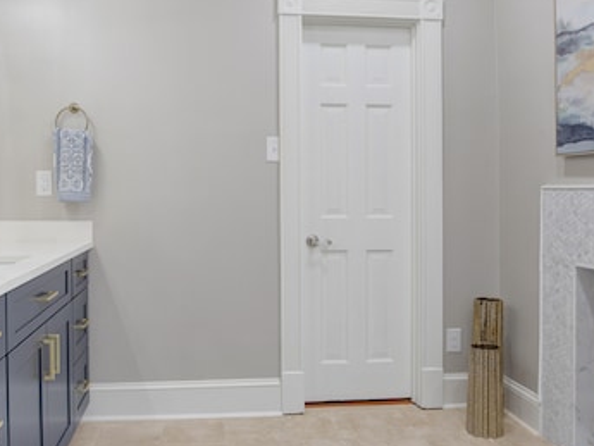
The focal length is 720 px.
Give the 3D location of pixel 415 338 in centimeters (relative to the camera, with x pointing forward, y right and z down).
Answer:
(368, 61, 59)

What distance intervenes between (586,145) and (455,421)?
148 centimetres

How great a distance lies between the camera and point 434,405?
3623 mm

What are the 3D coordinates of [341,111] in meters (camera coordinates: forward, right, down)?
(3.67, 0.23, -0.57)

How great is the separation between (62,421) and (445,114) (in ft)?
7.27

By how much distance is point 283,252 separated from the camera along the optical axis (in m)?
3.57

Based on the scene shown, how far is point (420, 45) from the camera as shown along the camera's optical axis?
358 cm

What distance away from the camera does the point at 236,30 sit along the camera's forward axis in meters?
3.53

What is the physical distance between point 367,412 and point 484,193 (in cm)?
124

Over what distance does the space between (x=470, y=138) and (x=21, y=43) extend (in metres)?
2.21

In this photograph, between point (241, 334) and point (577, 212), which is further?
point (241, 334)

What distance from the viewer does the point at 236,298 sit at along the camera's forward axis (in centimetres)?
360

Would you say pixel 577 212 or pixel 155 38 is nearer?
pixel 577 212

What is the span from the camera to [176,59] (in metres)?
3.52

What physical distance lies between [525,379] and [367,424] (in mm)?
769

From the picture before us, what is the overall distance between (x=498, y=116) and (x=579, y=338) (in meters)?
1.25

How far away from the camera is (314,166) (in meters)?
3.68

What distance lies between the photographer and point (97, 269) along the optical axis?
3.55m

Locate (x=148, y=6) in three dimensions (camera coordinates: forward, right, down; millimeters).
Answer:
(3508, -706, -1043)

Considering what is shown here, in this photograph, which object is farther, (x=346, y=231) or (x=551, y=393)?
(x=346, y=231)

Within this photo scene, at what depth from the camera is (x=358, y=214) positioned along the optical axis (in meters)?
3.71
